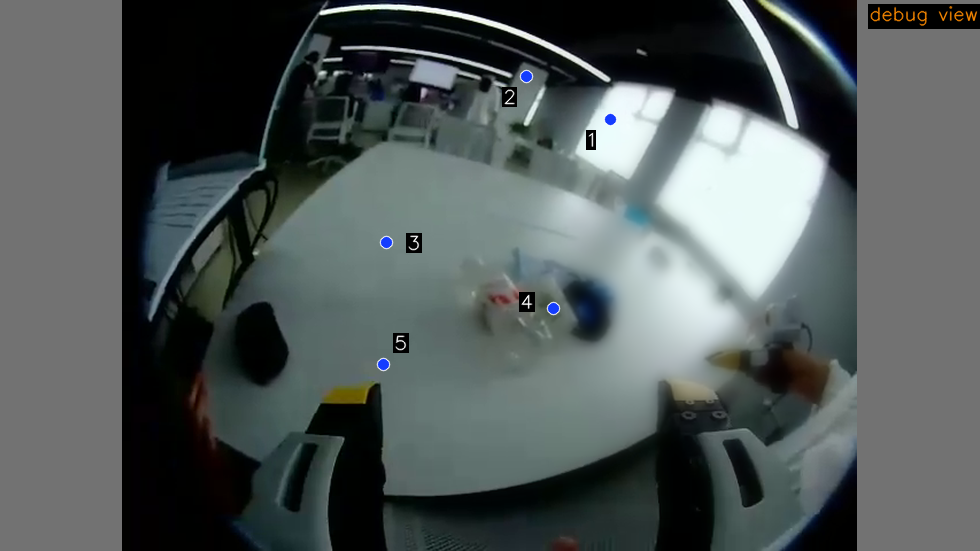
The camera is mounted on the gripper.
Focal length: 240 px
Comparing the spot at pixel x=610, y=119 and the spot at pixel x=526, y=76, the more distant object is the spot at pixel x=526, y=76.
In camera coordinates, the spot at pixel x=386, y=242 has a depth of 0.38 m.
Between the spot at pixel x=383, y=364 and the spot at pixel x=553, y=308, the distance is 0.23 m.
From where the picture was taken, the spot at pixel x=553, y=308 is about 0.33 m away.
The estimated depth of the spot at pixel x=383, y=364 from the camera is 0.23 m.
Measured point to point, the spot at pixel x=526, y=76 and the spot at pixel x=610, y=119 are 2.42 m apart.
